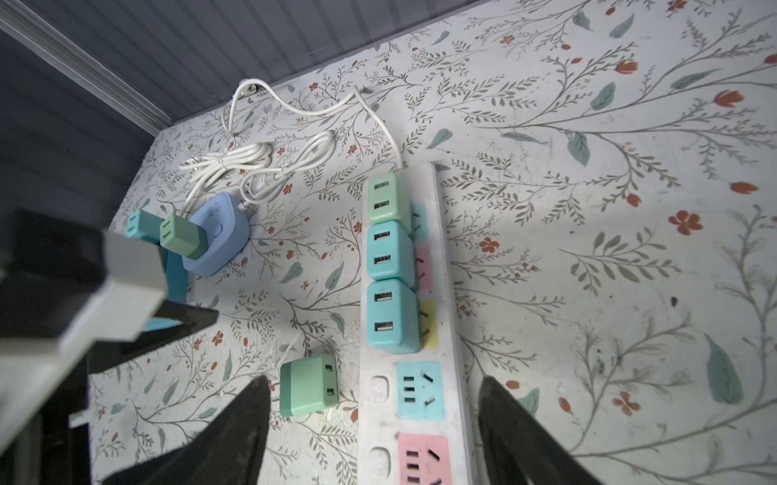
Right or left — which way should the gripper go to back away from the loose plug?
right

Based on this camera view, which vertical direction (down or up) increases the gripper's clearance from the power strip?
up

